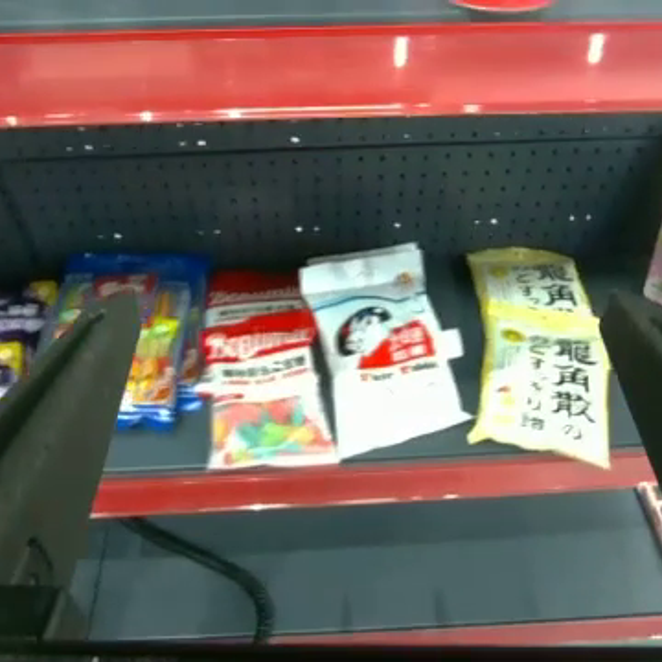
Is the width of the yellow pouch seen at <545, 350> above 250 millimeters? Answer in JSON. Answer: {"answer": false}
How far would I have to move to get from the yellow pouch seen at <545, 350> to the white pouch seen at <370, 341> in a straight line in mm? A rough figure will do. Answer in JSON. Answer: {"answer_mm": 192}
